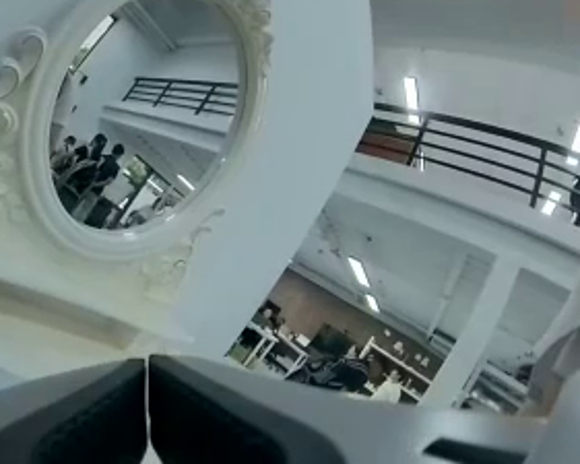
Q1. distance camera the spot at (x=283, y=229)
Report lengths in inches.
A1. Close to 46.2 in.

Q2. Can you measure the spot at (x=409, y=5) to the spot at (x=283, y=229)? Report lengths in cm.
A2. Straight line: 432.3 cm.

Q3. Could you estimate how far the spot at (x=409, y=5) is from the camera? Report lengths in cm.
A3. Roughly 383.3 cm.

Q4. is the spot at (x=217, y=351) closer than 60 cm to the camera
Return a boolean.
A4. False

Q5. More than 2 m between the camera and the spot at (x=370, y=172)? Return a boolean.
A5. True

